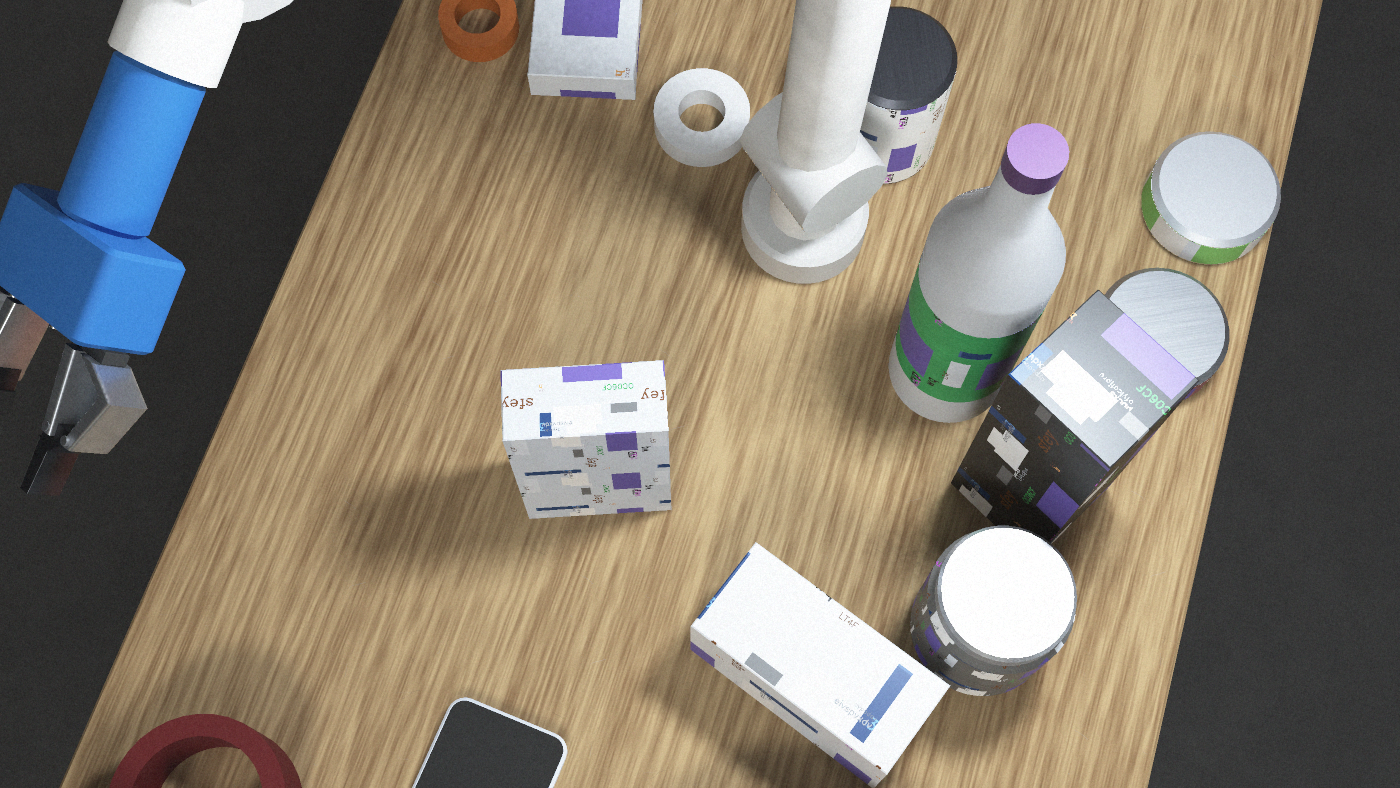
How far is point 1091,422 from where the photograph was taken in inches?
33.81

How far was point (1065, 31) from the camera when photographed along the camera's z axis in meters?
1.169

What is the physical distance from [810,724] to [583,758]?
5.65 inches

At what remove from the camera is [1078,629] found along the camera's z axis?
1028 millimetres

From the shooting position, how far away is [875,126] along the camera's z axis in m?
1.053

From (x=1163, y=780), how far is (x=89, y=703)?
1.092 meters

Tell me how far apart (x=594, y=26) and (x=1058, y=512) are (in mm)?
461

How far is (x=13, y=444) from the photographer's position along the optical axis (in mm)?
1786

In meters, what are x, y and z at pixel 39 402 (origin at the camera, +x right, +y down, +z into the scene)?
(-0.716, 0.009, 1.802)

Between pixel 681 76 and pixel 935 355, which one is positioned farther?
pixel 681 76

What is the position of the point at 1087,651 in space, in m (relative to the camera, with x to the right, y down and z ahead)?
(0.239, 0.159, 1.024)

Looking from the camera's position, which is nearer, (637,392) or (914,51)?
(637,392)

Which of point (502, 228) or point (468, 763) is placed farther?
point (502, 228)

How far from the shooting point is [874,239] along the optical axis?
1115mm

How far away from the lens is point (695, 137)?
1.118m

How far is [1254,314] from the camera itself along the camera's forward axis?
1.845 meters

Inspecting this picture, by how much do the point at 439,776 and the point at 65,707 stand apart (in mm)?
864
